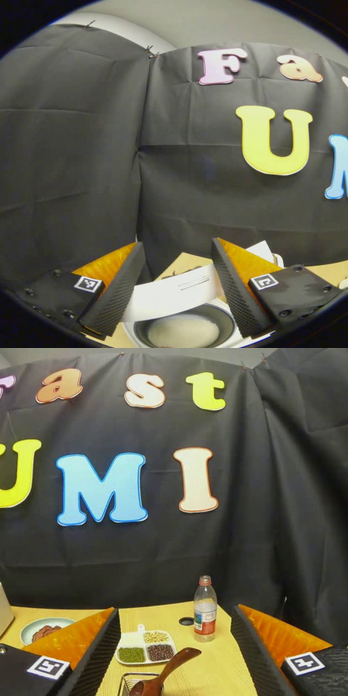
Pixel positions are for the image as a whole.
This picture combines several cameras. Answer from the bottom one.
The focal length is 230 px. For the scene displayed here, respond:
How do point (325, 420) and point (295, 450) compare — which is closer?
point (325, 420)

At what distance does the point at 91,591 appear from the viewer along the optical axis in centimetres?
78.0

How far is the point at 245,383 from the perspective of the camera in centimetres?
92.6

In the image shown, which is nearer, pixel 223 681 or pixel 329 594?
pixel 223 681

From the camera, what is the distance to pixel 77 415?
764mm

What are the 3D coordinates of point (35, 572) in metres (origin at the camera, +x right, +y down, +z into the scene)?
(-0.539, 0.227, 0.726)

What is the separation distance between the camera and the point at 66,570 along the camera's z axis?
757mm

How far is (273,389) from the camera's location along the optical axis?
0.854m

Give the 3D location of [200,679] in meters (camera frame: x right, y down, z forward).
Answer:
(0.055, 0.378, 0.354)

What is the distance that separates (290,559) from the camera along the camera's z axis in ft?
2.357

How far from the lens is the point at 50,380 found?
71.7 cm

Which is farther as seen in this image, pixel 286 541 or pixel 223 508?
pixel 223 508

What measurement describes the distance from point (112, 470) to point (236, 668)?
32.07 inches

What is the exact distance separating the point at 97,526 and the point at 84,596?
1.042 feet

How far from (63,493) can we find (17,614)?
0.545 m

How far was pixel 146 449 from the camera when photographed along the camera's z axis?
2.744ft

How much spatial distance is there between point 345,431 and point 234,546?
2.231 ft

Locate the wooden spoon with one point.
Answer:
(161, 679)
